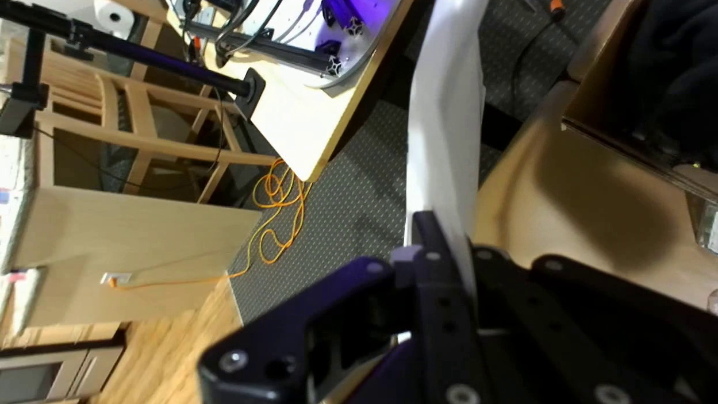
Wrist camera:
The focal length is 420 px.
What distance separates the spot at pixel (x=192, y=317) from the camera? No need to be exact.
2.7 meters, roughly.
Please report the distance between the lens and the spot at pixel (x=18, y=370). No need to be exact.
It's roughly 3.0 meters from the lens.
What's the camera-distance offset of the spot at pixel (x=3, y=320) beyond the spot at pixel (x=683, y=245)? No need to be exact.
Close to 2.1 meters.
